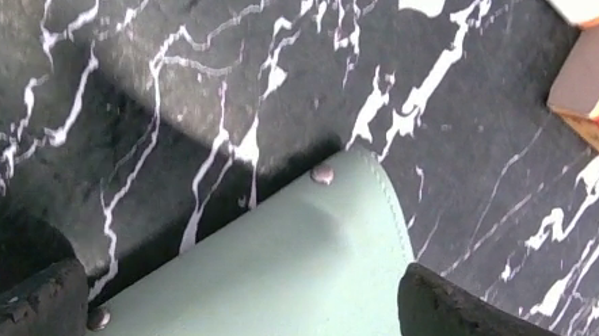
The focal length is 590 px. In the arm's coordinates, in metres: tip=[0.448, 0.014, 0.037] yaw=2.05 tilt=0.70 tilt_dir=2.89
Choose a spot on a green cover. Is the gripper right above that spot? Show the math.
Green cover: at (269, 310)
Spot straight below the gripper: (231, 261)
Offset right in the image: about 0.010 m
Offset up in the image: about -0.018 m
Image right, in the arm's axes = (cos(yaw), sin(yaw)) = (cos(2.05), sin(2.05)) = (-0.461, 0.887)
Image up, in the arm's axes = (-sin(yaw), cos(yaw)) = (-0.887, -0.461)
Move = offset right * image right + offset up * image up = 0.010 * (-0.461, 0.887) + (-0.018) * (-0.887, -0.461) = (0.011, 0.017) m
New position = tip + move = (0.448, 0.014) + (0.011, 0.017) = (0.459, 0.031) m
Length of the move = sqrt(0.011^2 + 0.017^2) = 0.02025 m
Lined up (within 0.02 m)? 0.02025 >= 0.02, so no
